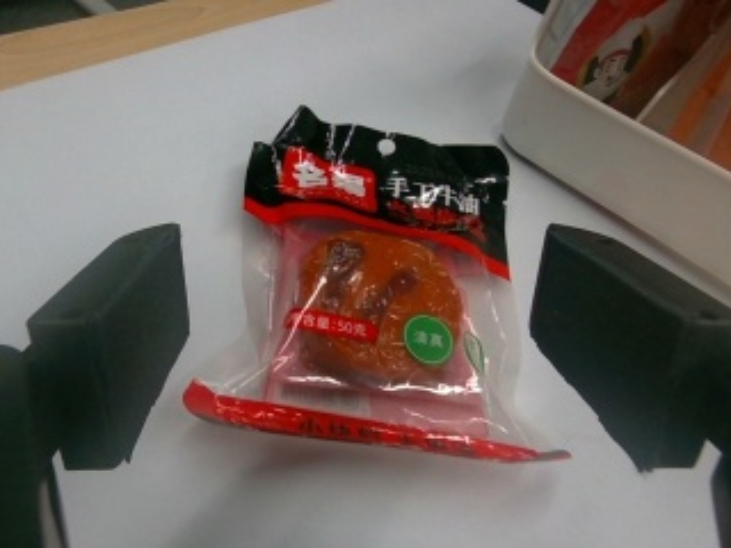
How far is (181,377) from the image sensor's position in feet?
0.504

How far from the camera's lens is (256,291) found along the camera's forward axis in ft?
0.592

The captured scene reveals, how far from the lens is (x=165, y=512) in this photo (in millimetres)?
130

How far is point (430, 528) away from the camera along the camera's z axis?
148mm

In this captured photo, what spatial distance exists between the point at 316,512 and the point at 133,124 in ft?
0.599

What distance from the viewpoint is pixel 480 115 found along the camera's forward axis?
1.007 feet

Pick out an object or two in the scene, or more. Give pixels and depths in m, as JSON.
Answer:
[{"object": "packet", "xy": [375, 309], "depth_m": 0.164}]

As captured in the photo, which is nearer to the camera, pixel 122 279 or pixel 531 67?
pixel 122 279

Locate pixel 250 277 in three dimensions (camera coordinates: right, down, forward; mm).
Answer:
(-44, 1, 185)

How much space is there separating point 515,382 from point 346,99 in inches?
7.03

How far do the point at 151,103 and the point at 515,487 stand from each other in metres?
0.224

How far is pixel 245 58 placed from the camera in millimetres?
278

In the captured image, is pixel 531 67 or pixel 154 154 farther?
pixel 531 67

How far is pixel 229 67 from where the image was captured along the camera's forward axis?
26.8 centimetres

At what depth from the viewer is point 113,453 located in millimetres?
71

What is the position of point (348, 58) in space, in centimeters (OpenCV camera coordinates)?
(-1.1, -13.5, 30.9)

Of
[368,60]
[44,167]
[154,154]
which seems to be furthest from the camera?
[368,60]

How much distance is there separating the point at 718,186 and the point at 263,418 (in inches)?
8.64
